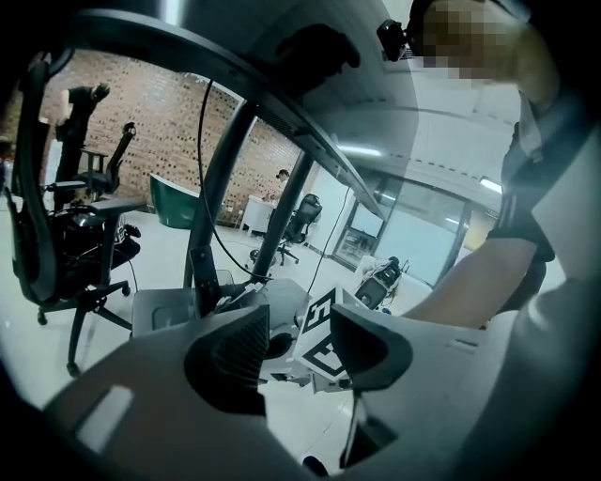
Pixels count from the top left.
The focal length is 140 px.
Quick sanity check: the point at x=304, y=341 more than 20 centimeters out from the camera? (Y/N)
N

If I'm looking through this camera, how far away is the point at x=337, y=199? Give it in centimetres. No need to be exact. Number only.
351

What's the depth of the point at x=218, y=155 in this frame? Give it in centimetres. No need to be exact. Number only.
23

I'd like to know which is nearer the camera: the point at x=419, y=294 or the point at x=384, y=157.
point at x=384, y=157

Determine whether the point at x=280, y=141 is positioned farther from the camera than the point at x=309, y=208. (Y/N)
Y

